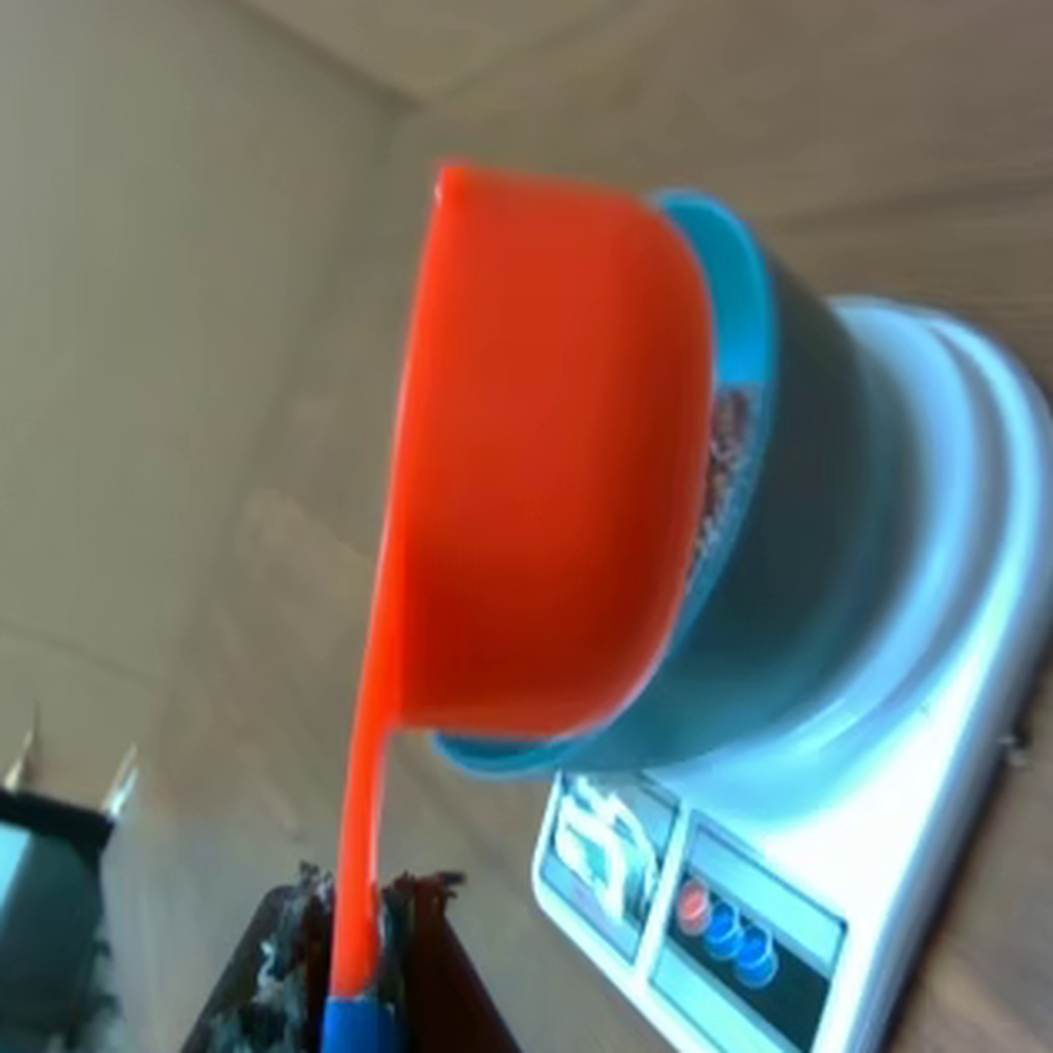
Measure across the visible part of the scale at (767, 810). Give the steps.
True size ~ 21.5 cm
Edge pixels: (667, 1038), (965, 330)
Apparent size = sqrt((965 - 667)**2 + (1038 - 330)**2) = 768 px
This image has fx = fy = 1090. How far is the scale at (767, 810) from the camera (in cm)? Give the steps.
Depth = focal length * true size / apparent size = 1090 * 21.5 / 768 = 30.5 cm
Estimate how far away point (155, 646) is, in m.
1.093
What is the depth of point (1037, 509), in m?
0.257
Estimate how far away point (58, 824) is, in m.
1.122
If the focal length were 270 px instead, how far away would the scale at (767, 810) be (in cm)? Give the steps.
Depth = focal length * true size / apparent size = 270 * 21.5 / 768 = 7.6 cm
